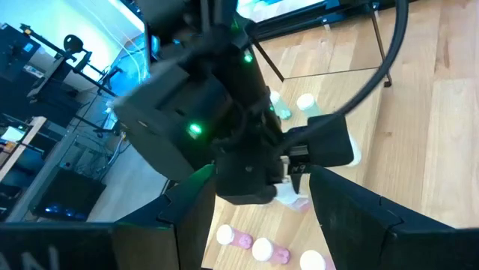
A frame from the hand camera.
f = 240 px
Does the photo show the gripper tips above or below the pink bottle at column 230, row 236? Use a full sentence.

In the photo, the gripper tips are above the pink bottle at column 230, row 236.

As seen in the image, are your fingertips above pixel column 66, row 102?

No.

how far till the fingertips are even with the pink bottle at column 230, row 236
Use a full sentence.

The approach depth from the fingertips to the pink bottle at column 230, row 236 is about 17.8 cm.

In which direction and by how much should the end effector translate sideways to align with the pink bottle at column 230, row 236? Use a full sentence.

Centering the tool tip on the pink bottle at column 230, row 236 calls for a sideways translation of 2.7 cm to the left.

